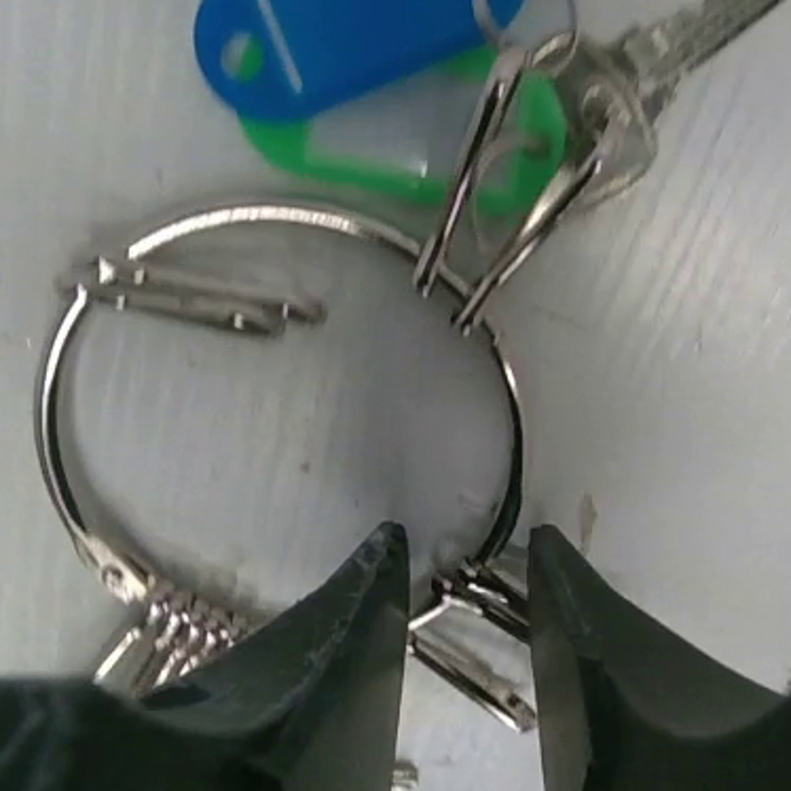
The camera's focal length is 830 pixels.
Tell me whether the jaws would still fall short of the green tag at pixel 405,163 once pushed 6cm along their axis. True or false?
false
